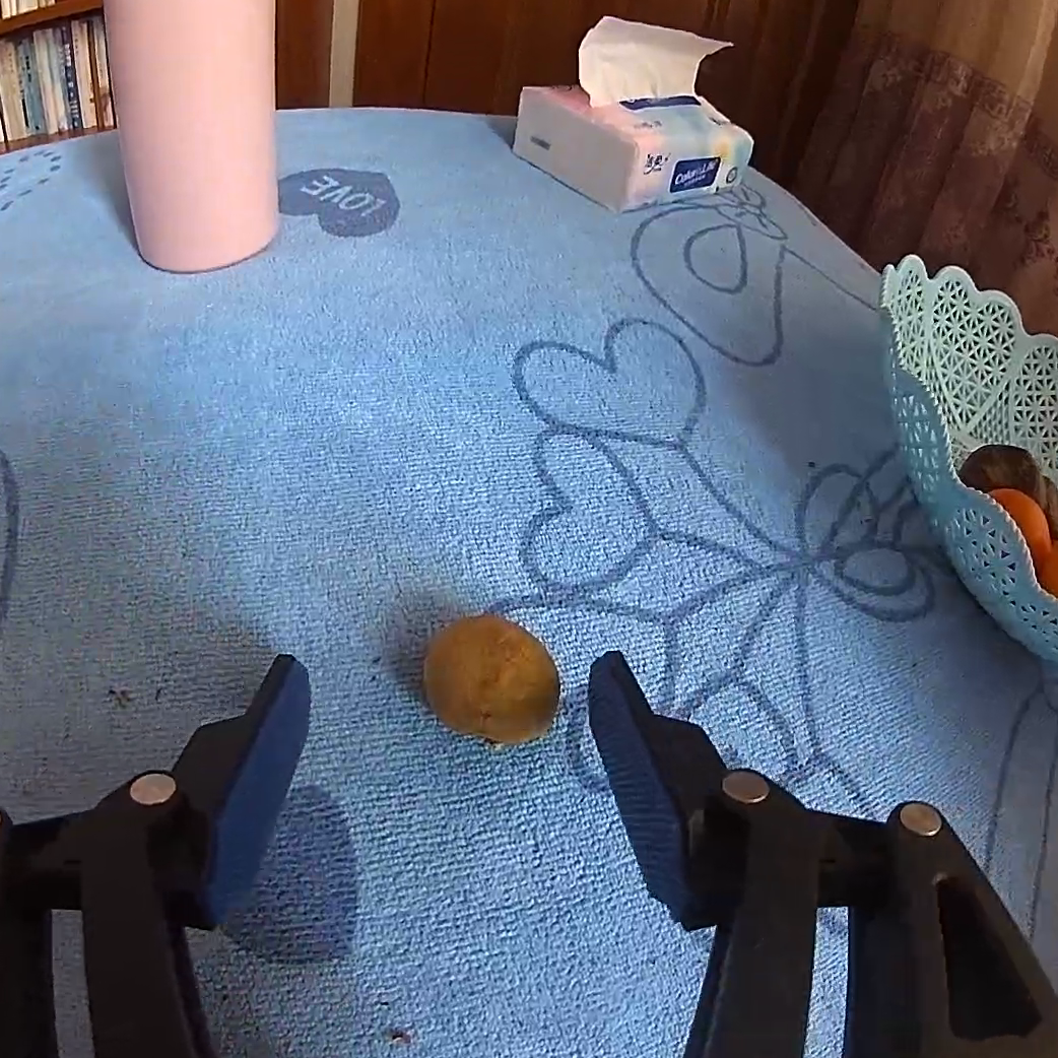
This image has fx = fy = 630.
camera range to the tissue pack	11 in
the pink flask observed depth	6 in
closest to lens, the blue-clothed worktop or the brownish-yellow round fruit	the brownish-yellow round fruit
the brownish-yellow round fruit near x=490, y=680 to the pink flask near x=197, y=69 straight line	8 in
